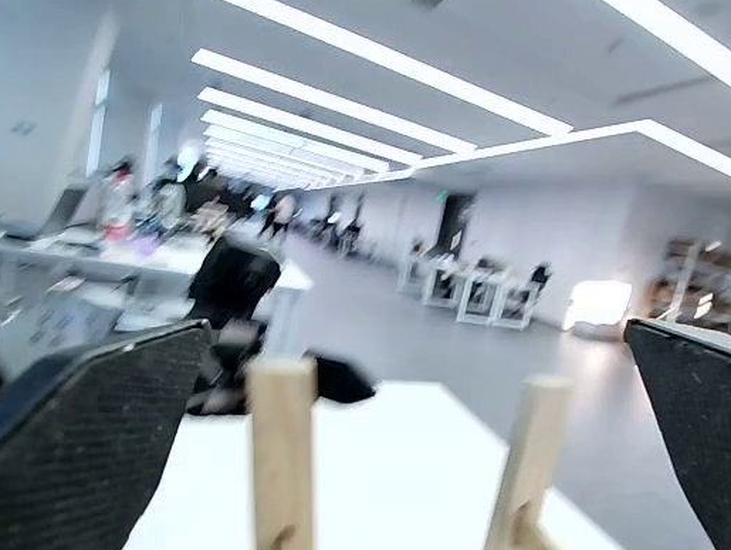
**Find which of pixel (226, 242) and pixel (94, 512) lies farther from the camera.**
pixel (226, 242)

**If I'm looking through this camera, how far away is pixel (645, 351)? In m, please. Just the number.**
0.084

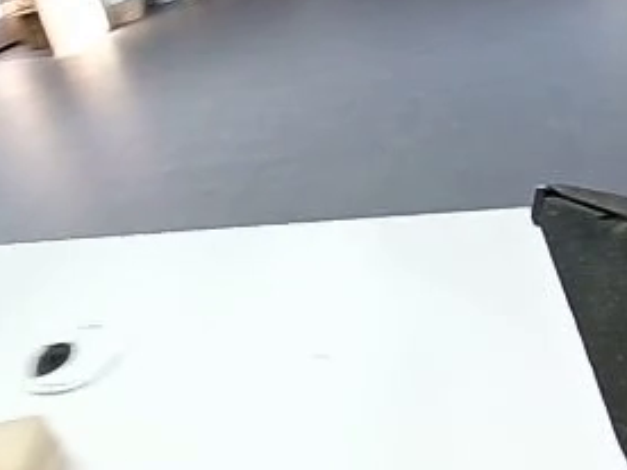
**Find which of pixel (605, 264) and pixel (44, 355) lies farther from the camera.**
pixel (44, 355)

**If I'm looking through this camera, how far away is pixel (448, 287)? In m, please. Just the number.**
0.366

